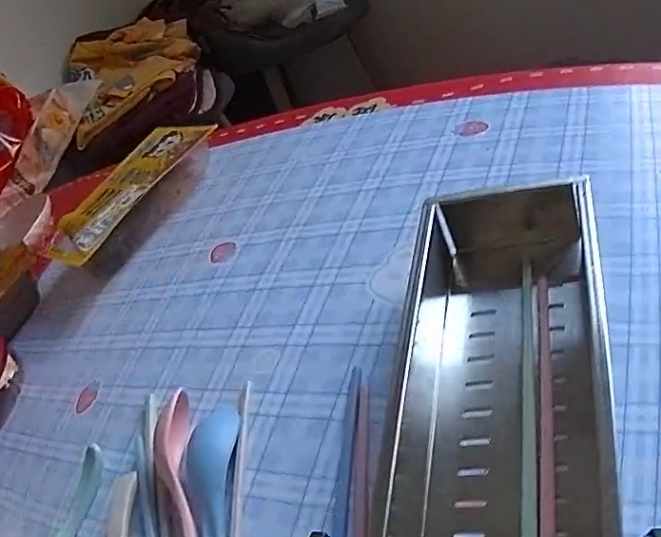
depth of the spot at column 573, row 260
Around 31.1 cm
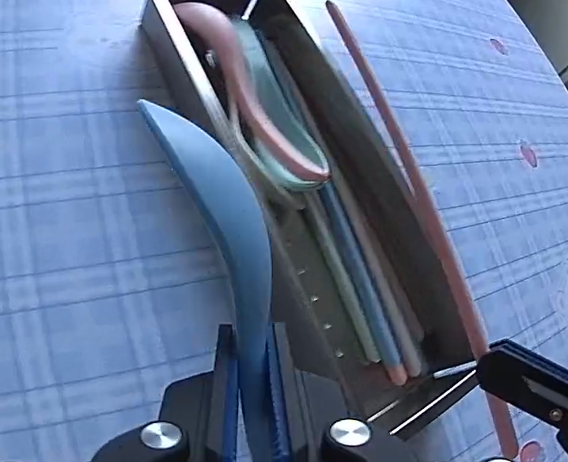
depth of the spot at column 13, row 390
Around 17.2 cm
